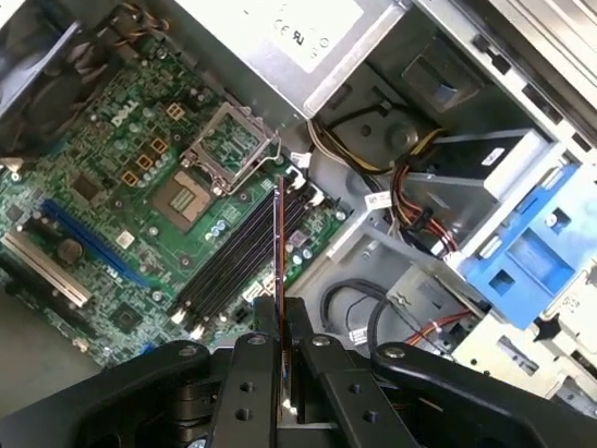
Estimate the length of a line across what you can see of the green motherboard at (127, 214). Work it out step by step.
Actual size ≈ 24.3 cm
Opposite edges: (45, 317), (222, 96)
Size in pixels = √((222 - 45)² + (317 - 96)²) = 283 px
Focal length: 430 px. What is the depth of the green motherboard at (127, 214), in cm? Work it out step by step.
Depth = focal length × actual size / size in pixels = 430 × 24.3 / 283 = 36.9 cm
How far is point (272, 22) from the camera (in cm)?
21.8
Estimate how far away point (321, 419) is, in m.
0.096
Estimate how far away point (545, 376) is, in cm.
23.5
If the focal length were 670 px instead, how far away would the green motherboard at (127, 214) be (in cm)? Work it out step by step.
Depth = focal length × actual size / size in pixels = 670 × 24.3 / 283 = 57.5 cm
